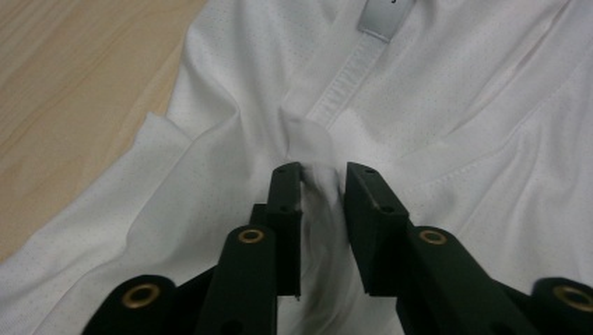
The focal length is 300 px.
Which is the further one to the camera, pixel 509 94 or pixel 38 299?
pixel 509 94

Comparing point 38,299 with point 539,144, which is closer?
point 38,299

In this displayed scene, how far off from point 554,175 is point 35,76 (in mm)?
250

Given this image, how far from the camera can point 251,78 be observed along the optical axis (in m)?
0.14

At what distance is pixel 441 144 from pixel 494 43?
7.5cm

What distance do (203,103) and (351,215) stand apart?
8.5 centimetres

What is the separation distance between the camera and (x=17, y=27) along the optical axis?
0.513ft

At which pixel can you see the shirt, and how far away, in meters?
(210, 161), 0.125 meters

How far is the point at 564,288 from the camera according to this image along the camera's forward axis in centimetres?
6.0

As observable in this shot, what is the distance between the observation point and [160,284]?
0.06 metres

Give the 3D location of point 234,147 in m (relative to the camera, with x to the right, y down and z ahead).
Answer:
(-0.027, -0.009, 0.130)

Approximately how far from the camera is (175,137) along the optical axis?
5.18 inches

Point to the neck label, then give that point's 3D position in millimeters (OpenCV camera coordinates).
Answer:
[381, 17], at (45, -81, 162)

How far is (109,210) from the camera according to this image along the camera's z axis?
11.5 centimetres

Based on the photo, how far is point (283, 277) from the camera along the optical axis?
0.08 meters

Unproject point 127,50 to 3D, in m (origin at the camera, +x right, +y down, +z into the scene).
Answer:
(-0.086, -0.060, 0.154)

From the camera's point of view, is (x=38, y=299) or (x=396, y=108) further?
(x=396, y=108)

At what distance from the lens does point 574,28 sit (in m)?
0.17

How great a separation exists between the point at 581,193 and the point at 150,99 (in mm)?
200
